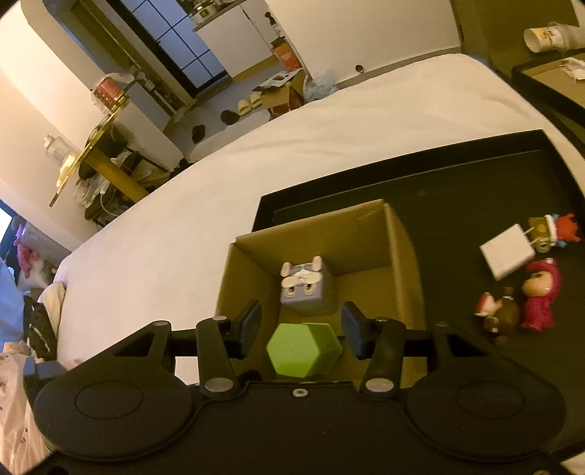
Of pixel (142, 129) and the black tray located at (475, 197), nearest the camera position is the black tray located at (475, 197).
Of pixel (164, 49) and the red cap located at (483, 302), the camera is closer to the red cap located at (483, 302).
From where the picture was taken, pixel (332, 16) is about 98.8 cm away.
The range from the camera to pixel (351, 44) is 111.3 cm.
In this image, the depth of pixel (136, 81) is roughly 214.3 cm.
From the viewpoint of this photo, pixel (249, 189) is 46.3 cm away.
